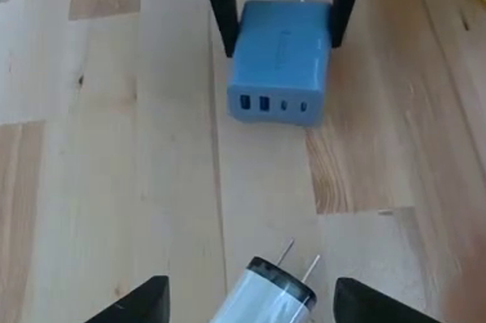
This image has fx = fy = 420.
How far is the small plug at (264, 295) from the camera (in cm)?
14.7
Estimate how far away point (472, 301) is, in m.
0.170
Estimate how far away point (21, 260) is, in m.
0.201
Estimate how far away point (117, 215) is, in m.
0.204
